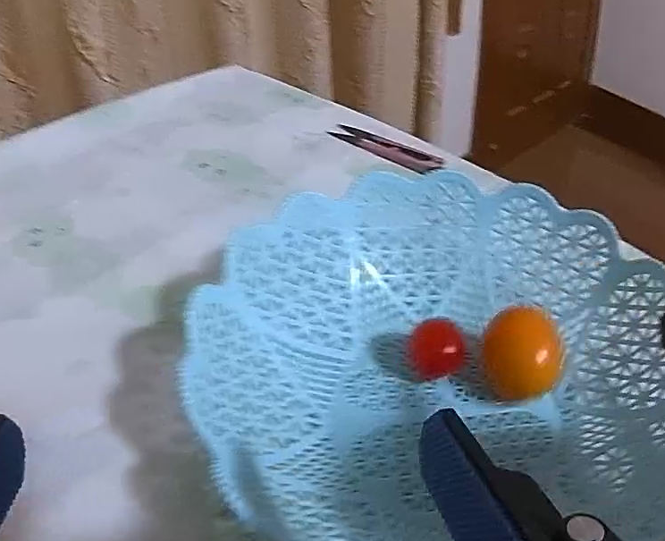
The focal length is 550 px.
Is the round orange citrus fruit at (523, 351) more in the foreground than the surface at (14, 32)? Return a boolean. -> True
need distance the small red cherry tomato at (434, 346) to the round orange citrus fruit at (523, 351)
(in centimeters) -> 4.0 cm.
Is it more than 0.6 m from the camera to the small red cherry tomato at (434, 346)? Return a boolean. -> False
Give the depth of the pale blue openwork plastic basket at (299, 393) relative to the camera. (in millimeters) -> 226 mm.
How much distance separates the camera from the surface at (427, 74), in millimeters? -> 995 mm.
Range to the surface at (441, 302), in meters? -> 0.273 m.
